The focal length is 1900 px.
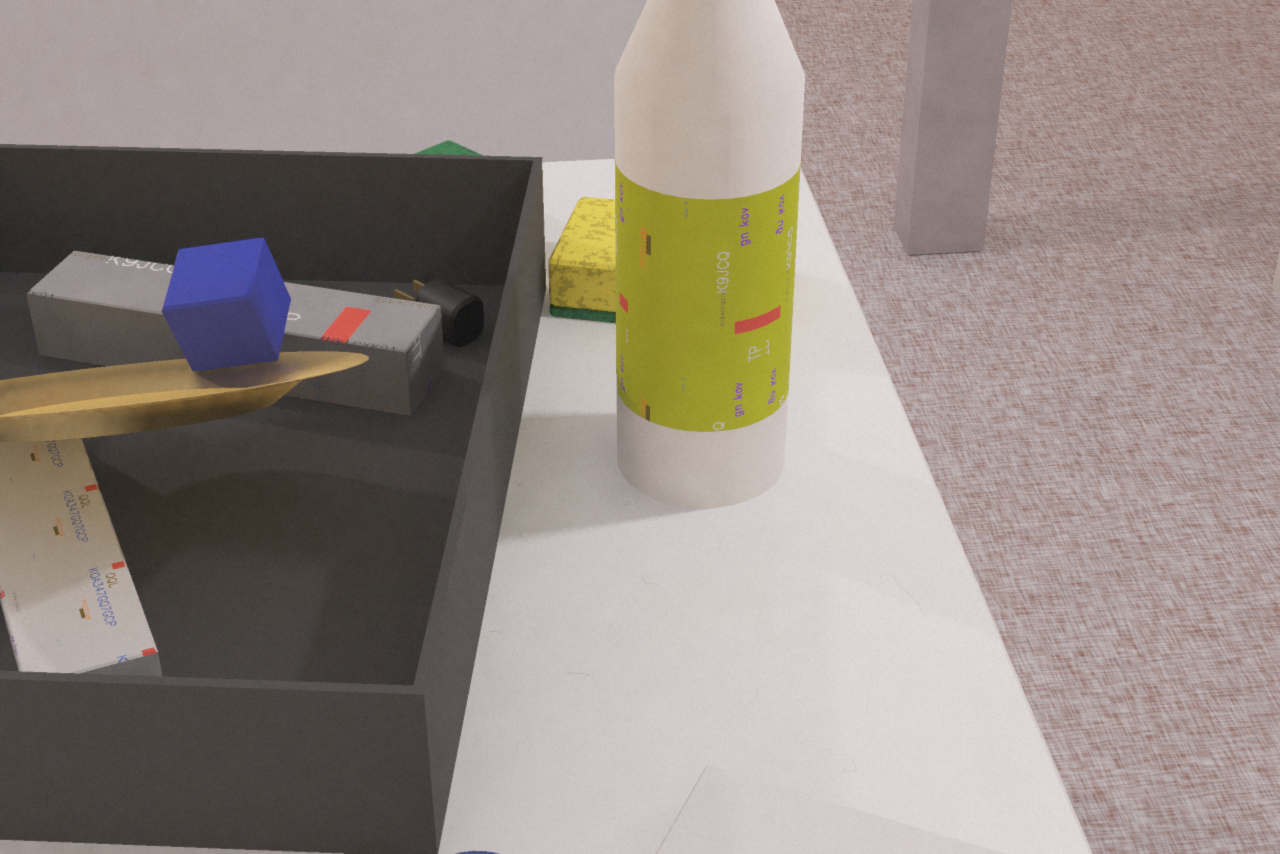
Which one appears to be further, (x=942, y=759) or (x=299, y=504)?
(x=299, y=504)

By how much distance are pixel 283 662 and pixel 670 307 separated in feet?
0.69

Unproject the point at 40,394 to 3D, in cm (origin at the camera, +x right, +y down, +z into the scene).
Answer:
(-25.6, -1.4, 81.2)

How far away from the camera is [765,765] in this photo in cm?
69.6

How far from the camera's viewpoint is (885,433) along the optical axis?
87.8 cm

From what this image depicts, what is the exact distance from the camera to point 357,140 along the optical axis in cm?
136.4

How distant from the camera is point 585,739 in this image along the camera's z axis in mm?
708

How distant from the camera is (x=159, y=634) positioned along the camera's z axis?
75.3 cm

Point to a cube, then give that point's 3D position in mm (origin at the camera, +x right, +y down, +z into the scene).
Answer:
(227, 304), at (-174, -52, 803)

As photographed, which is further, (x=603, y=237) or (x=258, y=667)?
(x=603, y=237)

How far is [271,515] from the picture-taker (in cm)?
81.9

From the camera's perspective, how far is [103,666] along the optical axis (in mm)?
682

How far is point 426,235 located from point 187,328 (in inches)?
7.41

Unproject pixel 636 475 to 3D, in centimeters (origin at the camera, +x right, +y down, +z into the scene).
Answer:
(-0.2, 2.1, 83.6)

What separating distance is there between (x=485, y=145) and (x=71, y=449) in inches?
24.93

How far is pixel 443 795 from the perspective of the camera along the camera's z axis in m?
0.67

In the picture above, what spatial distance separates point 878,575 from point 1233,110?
2293 millimetres

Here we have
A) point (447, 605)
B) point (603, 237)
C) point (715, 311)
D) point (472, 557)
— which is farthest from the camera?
point (603, 237)
